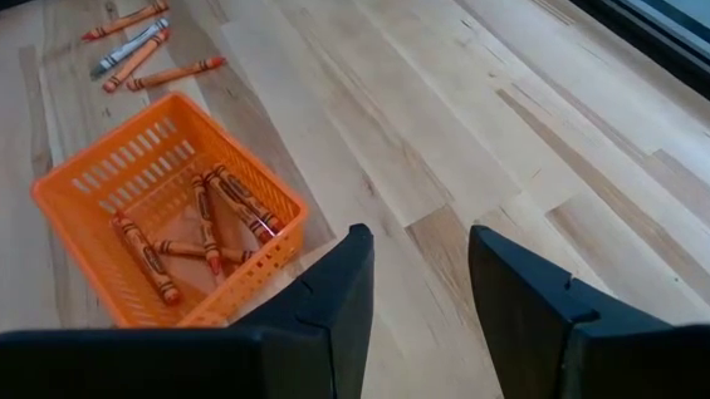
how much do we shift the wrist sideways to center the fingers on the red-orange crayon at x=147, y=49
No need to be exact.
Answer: 253 millimetres left.
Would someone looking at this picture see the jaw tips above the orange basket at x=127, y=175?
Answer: No.
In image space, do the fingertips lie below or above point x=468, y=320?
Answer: Above.
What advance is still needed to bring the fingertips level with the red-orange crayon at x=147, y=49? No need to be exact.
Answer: 327 millimetres.
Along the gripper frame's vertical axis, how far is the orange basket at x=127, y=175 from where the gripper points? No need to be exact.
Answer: 50 millimetres down.
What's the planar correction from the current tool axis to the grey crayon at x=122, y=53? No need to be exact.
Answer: 276 millimetres left; 26 millimetres up.
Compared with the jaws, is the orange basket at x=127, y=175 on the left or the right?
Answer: Left.
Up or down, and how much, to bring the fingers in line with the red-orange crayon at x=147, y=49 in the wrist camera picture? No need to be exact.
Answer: 30 millimetres up.
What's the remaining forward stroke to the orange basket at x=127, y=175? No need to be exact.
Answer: 181 millimetres.
